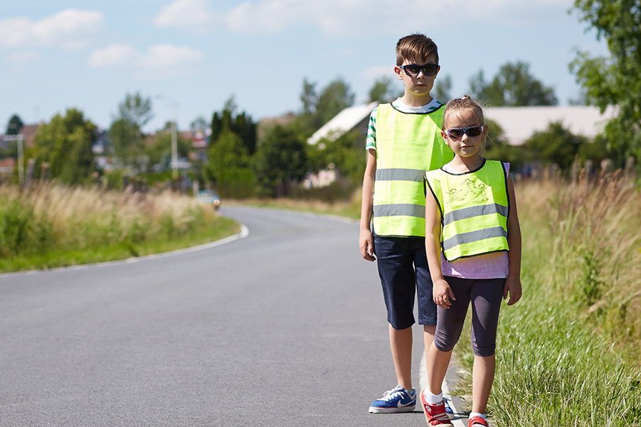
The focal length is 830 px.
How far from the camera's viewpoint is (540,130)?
7035cm

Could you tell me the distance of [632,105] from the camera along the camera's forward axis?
2745 cm

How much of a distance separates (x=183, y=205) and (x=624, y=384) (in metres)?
25.4

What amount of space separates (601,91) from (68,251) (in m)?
19.3

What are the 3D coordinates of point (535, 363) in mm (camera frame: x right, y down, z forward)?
(1284, 897, 4887)

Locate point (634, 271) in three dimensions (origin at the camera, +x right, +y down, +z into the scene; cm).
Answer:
(298, 55, 771)

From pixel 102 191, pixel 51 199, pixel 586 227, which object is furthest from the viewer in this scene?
pixel 102 191

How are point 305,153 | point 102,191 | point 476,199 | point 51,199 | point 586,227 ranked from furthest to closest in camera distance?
point 305,153
point 102,191
point 51,199
point 586,227
point 476,199

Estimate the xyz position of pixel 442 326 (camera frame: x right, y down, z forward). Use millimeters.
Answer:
(625, 578, 4219)

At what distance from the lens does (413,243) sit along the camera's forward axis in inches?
175

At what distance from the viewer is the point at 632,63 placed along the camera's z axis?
25804mm

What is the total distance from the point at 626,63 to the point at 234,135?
2184 inches

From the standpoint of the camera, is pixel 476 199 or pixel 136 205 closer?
pixel 476 199

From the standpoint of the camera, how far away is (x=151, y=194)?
29041mm

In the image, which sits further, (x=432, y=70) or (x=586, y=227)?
(x=586, y=227)

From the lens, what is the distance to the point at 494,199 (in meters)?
4.02

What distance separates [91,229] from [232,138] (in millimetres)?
59695

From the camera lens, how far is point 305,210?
165 ft

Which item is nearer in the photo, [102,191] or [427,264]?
[427,264]

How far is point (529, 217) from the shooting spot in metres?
16.9

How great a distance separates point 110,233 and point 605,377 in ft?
53.8

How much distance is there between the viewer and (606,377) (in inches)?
178

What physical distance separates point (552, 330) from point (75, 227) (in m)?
14.3
